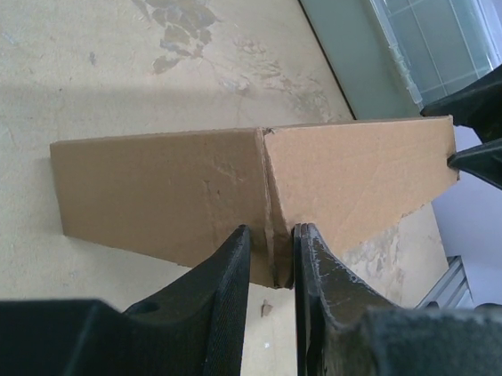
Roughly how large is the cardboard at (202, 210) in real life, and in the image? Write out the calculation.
Real size ≈ 25.7 cm
Edge pixels: (61, 219), (435, 197)
Apparent size = √((435 − 61)² + (219 − 197)²) = 375 px
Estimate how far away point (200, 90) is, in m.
0.37
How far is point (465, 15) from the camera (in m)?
0.47
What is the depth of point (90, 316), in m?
0.04
